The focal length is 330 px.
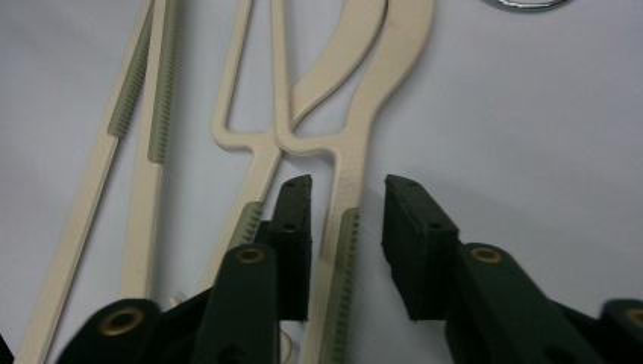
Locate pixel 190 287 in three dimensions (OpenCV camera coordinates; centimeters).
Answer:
(-4.2, 3.4, 10.6)

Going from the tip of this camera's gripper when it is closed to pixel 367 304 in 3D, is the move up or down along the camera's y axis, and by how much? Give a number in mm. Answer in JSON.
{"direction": "down", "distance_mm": 33}

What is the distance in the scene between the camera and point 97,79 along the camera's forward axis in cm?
16.6

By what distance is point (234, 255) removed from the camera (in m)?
0.069

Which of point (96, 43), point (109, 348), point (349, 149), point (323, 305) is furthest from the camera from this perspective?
point (96, 43)

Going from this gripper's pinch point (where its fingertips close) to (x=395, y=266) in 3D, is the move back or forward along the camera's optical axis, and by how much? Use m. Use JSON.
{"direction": "back", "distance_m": 0.027}

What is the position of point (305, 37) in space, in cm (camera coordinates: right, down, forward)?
(-0.7, -6.5, 14.7)

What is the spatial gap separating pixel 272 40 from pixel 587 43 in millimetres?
124

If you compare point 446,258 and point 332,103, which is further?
point 332,103

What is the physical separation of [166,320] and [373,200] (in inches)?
3.02

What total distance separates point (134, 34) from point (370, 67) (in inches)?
4.92

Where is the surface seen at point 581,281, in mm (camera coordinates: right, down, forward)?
(77, 30, 97)

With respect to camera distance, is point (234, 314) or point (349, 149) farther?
point (349, 149)

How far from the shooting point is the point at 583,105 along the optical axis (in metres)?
0.113

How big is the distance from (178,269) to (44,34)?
167mm

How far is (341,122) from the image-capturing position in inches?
5.11

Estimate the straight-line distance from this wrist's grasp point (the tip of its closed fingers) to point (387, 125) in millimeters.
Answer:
35

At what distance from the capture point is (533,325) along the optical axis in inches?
1.97

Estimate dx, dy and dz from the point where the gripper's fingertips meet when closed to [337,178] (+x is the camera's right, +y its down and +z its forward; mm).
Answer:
(-3, -8, 7)

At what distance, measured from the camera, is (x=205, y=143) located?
0.140m

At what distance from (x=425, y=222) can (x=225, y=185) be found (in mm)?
86

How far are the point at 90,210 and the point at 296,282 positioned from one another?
4.49 inches

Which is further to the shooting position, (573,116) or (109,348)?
(573,116)

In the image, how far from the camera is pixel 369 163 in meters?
0.122

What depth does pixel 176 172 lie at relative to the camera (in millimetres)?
139

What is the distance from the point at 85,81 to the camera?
0.167m

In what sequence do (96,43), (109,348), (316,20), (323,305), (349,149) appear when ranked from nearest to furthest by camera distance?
(109,348) → (323,305) → (349,149) → (316,20) → (96,43)
